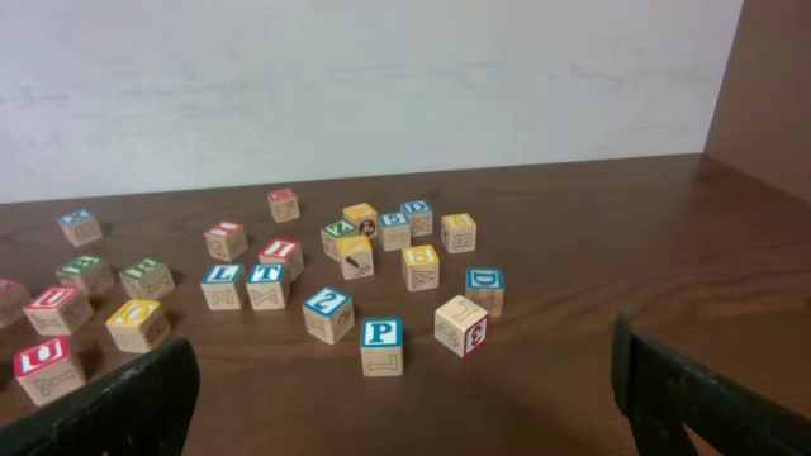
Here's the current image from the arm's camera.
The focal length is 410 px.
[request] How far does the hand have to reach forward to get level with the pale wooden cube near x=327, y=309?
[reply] approximately 19.5 centimetres
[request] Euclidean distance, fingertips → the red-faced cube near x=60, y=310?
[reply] approximately 37.5 centimetres
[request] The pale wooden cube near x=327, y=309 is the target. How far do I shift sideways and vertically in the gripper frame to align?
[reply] left: 6.0 centimetres and down: 12.3 centimetres
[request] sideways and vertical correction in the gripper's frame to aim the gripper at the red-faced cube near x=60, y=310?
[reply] left: 28.5 centimetres and down: 13.3 centimetres
